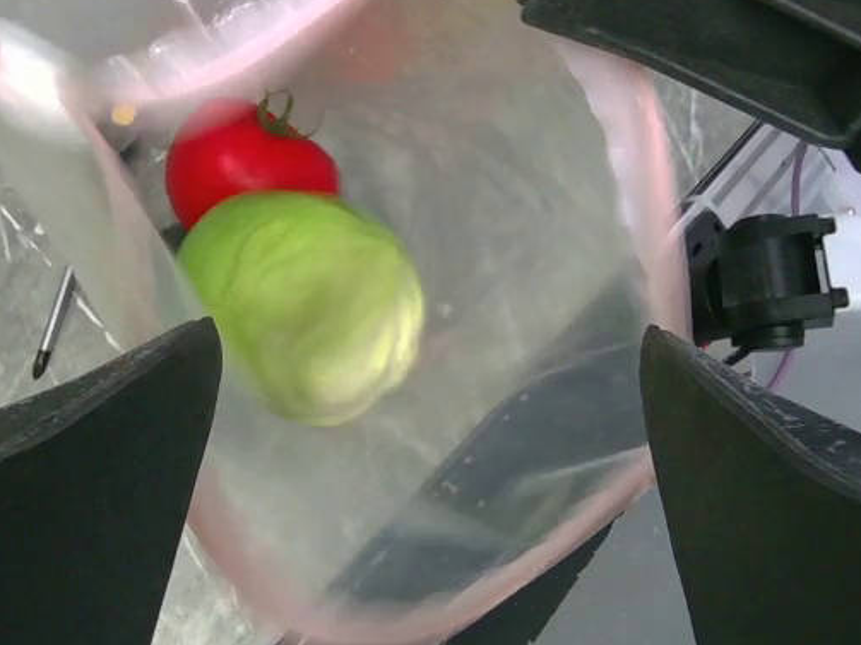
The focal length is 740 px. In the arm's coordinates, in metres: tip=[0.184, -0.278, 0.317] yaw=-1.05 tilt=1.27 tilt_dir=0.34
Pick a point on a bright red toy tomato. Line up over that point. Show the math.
Bright red toy tomato: pixel (237, 151)
Spot straight below the gripper: (173, 443)
Gap right in the picture ≈ -0.011 m (measured parallel to the ground, though from here the point appears right of the landing spot)
Gap up in the picture ≈ 0.111 m
Picture right, in the arm's axes = (cos(yaw), sin(yaw)) = (cos(-1.05), sin(-1.05)) = (0.498, -0.867)
Picture up, in the arm's axes = (-sin(yaw), cos(yaw)) = (0.867, 0.498)
Move = gap right * picture right + gap up * picture up = -0.011 * (0.498, -0.867) + 0.111 * (0.867, 0.498) = (0.091, 0.065) m
Target = tip + move = (0.184, -0.278) + (0.091, 0.065) = (0.275, -0.213) m
Distance to move = sqrt(0.091^2 + 0.065^2) = 0.112 m
Lined up before moving (within 0.02 m)? 0.112 >= 0.02, so no
